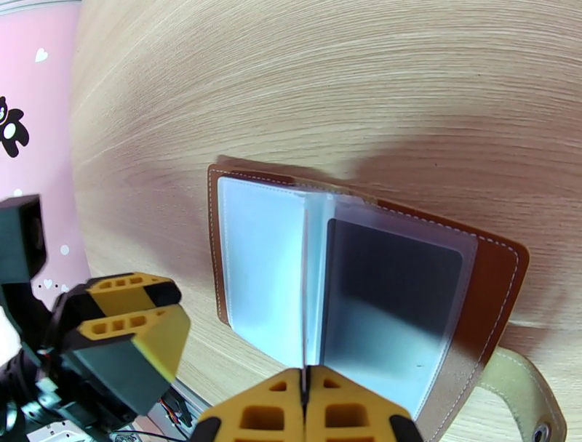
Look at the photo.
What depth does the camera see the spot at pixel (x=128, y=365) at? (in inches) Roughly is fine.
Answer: approx. 5 in
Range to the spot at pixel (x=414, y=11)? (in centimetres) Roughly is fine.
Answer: approx. 8 cm
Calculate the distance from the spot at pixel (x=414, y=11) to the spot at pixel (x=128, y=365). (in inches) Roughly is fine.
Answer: approx. 8 in
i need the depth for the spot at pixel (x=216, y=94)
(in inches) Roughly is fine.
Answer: approx. 6 in
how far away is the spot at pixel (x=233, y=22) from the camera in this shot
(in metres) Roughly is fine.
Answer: approx. 0.13 m
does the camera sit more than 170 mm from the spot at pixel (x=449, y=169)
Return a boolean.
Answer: false
